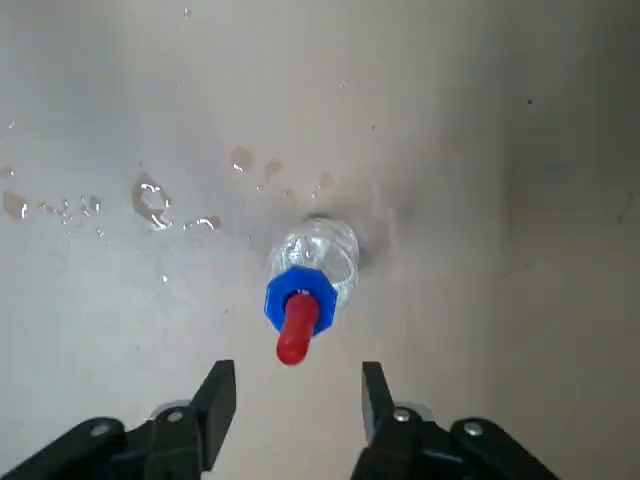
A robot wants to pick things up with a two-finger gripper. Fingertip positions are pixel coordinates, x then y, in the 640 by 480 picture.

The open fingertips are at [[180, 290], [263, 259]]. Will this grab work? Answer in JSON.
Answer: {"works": false, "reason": "misses"}

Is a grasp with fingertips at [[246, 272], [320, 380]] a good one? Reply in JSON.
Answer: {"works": true}

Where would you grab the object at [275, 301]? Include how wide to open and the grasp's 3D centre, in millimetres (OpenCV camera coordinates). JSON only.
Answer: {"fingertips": [[256, 325], [339, 288]], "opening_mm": 45, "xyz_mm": [-12, 31, 182]}

